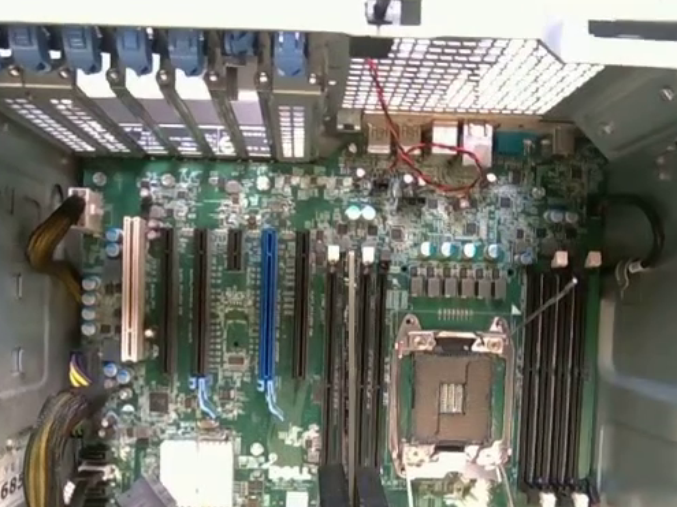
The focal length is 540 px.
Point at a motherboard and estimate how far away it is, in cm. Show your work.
Pixel: (287, 320)
Edge pixels: (81, 343), (595, 341)
Size in the image = √((595 − 81)² + (343 − 341)²) = 514 px
Actual size ≈ 32.0 cm
Depth = focal length × actual size ÷ size in the image = 540 × 32.0 ÷ 514 = 33.6 cm
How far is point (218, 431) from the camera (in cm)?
33.3
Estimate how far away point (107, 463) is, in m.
0.332
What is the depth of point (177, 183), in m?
0.326
